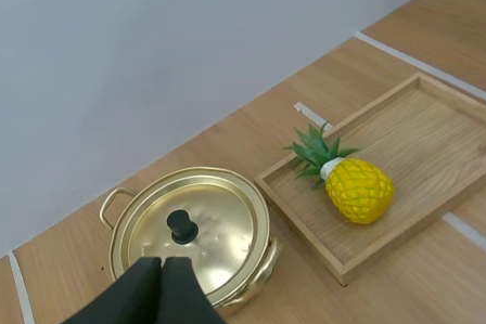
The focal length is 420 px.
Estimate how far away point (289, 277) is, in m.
0.445
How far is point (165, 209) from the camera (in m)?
0.463
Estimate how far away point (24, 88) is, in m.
0.465
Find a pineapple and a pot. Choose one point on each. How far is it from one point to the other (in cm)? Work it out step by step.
Pineapple: pixel (356, 188), depth ~ 41.4 cm
Pot: pixel (192, 229), depth ~ 42.0 cm
Gap across the image ~ 16.6 cm
Depth gap = 42.0 - 41.4 = 0.6 cm
Straight-line distance = sqrt(gap across the image**2 + depth gap**2) = sqrt(16.6**2 + 0.6**2) = 16.6 cm
